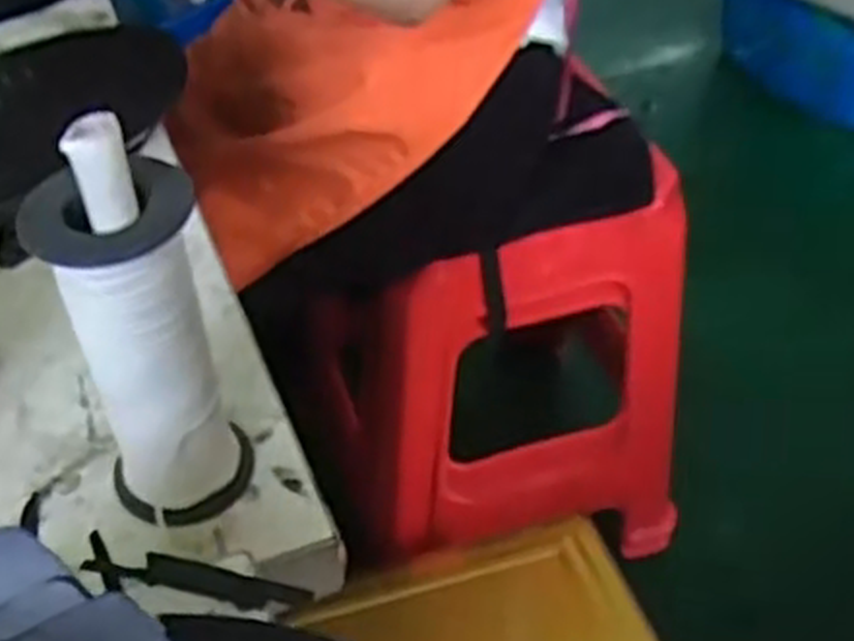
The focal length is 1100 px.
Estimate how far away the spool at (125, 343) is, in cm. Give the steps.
Edge pixels: (70, 124), (221, 513)
Actual size ~ 15.3 cm
Apparent size = sqrt((221 - 70)**2 + (513 - 124)**2) = 417 px
Distance = focal length * actual size / apparent size = 1100 * 15.3 / 417 = 40.4 cm
